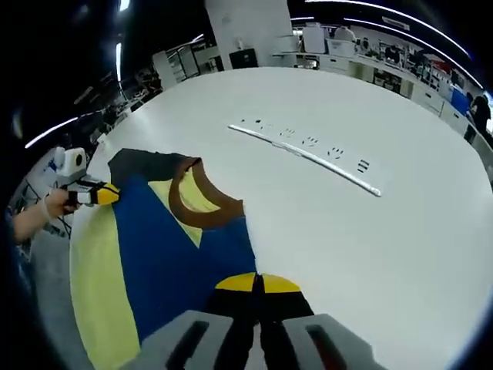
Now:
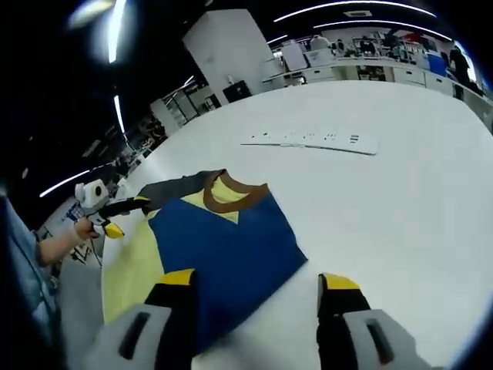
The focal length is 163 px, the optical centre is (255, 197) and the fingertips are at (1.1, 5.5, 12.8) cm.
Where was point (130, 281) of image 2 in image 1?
[95, 264]
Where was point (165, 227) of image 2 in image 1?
[127, 219]
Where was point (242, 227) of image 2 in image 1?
[203, 252]
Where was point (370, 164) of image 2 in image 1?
[371, 207]
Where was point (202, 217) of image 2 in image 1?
[165, 220]
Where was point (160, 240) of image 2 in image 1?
[121, 233]
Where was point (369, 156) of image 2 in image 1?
[372, 195]
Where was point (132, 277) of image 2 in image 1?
[96, 259]
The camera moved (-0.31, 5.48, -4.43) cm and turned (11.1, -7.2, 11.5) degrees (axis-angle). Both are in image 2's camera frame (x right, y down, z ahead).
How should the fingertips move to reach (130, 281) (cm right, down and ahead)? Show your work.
Match in image 1: (95, 264)
Lens distortion: too large to triangulate
Depth by eye ~ 19.6 cm
Right of the camera ~ -22.3 cm
Down from the camera ~ 15.0 cm
Offset = (right, down, depth) - fingertips = (-22.3, 15.0, 19.6) - (1.1, 5.5, 12.8) = (-23.4, 9.5, 6.8) cm
Between the fingers? no
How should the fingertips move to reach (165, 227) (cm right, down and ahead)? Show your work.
Match in image 1: (127, 219)
Lens distortion: too large to triangulate
Depth by eye ~ 25.3 cm
Right of the camera ~ -16.0 cm
Down from the camera ~ 5.4 cm
Offset = (right, down, depth) - fingertips = (-16.0, 5.4, 25.3) - (1.1, 5.5, 12.8) = (-17.1, -0.1, 12.5) cm
Between the fingers? no
